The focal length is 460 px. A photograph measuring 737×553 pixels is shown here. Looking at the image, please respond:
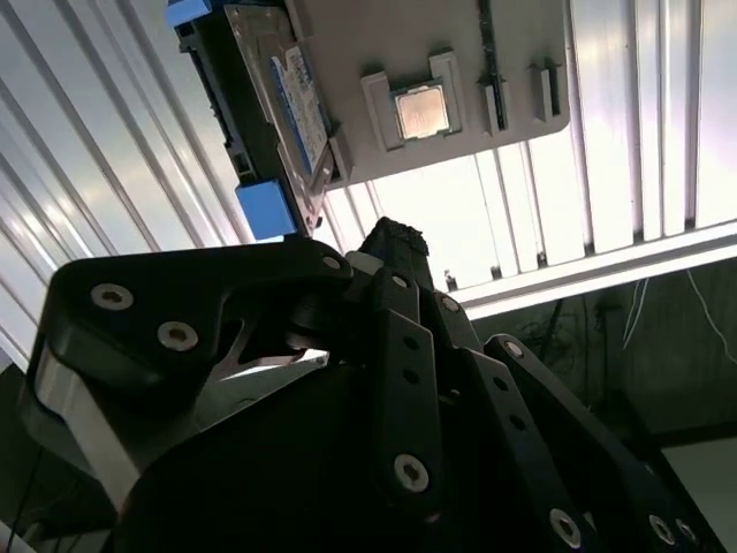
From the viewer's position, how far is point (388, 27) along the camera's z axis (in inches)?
11.83

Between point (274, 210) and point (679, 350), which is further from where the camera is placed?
point (679, 350)

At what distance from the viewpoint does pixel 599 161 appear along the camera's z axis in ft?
1.149

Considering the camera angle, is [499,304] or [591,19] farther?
[499,304]

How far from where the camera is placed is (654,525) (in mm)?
77

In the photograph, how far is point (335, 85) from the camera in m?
0.320

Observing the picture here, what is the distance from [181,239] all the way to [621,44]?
1.212 feet

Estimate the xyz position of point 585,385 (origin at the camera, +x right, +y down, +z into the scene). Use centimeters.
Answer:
(74.9, 37.9, 155.2)

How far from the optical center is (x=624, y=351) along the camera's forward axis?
1.482 m

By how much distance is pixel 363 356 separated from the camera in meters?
0.098

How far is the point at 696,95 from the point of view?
32.3 centimetres

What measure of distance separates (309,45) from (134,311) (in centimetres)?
28.4

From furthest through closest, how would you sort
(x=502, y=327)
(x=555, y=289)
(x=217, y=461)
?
(x=502, y=327), (x=555, y=289), (x=217, y=461)

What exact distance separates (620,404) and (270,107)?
1767 mm

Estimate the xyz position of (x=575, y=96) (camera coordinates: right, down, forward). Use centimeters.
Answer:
(15.1, -12.8, 32.7)

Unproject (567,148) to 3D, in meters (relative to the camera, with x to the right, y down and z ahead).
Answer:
(0.153, -0.096, 0.346)

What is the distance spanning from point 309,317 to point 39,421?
0.055 m

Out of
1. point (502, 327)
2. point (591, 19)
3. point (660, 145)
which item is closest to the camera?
point (591, 19)

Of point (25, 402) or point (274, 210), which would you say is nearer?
point (25, 402)

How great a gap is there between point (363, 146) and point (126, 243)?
229 mm

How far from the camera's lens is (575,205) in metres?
0.369

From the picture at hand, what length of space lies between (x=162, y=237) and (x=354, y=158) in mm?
184

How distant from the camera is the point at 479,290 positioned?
0.412 metres
